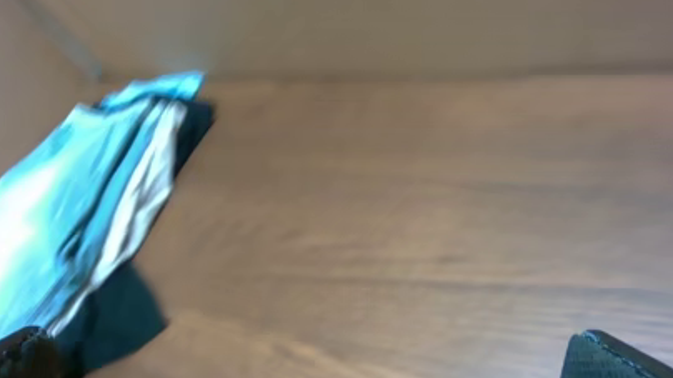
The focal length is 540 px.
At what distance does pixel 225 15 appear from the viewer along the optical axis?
735mm

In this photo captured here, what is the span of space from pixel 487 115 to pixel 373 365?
30.8cm

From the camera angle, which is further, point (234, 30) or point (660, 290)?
point (234, 30)

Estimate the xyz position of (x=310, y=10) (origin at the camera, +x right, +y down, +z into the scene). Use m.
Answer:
(-0.033, -0.225, 0.671)

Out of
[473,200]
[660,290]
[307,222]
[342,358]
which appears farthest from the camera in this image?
[307,222]

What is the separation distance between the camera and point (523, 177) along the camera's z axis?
558 millimetres

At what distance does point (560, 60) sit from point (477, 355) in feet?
1.130

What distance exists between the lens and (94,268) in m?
0.663

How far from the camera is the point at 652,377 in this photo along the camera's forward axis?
0.076 metres

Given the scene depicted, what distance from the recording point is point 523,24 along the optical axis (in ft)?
1.910

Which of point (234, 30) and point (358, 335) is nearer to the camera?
point (358, 335)

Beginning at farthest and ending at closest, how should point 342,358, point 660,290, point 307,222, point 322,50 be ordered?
point 322,50 > point 307,222 > point 342,358 > point 660,290

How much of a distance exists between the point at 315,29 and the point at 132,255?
0.379 meters

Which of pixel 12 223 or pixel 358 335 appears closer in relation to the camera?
pixel 358 335

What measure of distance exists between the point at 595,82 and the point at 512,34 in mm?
104

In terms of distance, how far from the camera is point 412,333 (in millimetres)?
500

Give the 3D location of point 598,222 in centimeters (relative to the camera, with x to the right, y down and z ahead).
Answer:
(23.7, 3.0, 50.1)

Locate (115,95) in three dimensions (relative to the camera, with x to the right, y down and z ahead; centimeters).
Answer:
(-39.0, -16.5, 92.7)

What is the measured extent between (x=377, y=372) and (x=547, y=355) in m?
0.142

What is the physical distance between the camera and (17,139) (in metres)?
0.958

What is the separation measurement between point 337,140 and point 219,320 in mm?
261

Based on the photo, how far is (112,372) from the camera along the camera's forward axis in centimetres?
59.3

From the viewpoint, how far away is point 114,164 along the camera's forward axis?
0.734m
